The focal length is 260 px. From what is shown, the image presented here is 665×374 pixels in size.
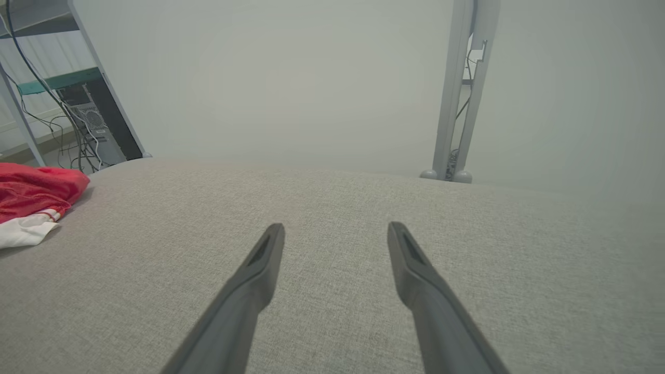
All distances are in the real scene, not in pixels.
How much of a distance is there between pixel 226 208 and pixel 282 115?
0.43 meters

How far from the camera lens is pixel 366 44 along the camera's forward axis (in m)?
0.51

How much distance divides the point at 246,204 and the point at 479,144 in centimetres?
50.2

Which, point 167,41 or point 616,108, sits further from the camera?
point 167,41

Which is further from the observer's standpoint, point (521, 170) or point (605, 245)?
point (521, 170)

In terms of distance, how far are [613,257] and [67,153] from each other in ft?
9.07

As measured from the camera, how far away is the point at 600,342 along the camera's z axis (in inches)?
5.68

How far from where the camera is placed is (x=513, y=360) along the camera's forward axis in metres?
0.14

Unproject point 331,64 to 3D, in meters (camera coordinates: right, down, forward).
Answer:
(-0.002, -0.311, 0.551)

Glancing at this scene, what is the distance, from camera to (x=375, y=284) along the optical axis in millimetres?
193

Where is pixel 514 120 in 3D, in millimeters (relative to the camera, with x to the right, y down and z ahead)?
(361, -173, 497)

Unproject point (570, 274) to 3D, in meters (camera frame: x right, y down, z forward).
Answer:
(0.180, 0.050, 0.187)

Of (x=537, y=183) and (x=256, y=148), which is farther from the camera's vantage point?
(x=256, y=148)

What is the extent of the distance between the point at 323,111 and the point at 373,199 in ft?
1.30

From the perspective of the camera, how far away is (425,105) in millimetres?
537

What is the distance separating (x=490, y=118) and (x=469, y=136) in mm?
52

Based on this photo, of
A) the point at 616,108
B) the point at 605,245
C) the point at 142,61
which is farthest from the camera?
the point at 142,61

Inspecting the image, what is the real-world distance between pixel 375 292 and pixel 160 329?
156mm

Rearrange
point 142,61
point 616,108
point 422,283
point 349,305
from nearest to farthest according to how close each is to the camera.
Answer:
point 422,283, point 349,305, point 616,108, point 142,61

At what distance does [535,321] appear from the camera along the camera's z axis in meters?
0.16

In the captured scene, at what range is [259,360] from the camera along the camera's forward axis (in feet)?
0.51

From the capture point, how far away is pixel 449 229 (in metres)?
0.24

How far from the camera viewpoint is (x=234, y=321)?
0.212 ft
